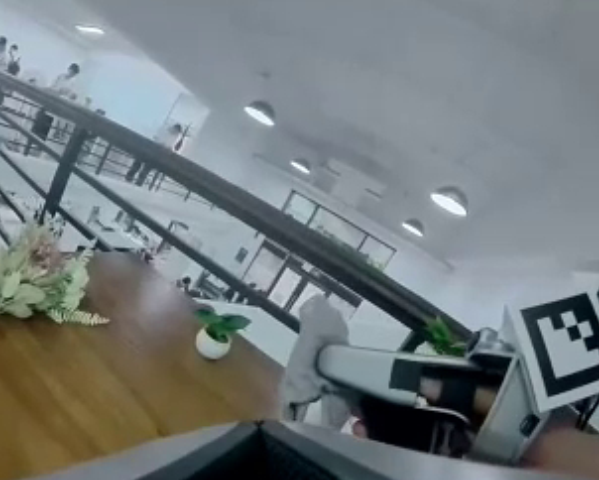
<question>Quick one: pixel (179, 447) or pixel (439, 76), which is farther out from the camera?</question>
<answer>Pixel (439, 76).</answer>
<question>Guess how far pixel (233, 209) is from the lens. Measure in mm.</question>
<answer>About 806 mm.</answer>
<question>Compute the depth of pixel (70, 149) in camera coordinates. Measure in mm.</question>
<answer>About 983 mm.</answer>
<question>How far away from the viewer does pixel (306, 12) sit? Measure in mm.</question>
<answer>About 3291 mm.</answer>
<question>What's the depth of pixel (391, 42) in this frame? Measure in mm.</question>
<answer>About 3177 mm.</answer>
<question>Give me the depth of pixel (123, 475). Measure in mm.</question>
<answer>About 56 mm.</answer>
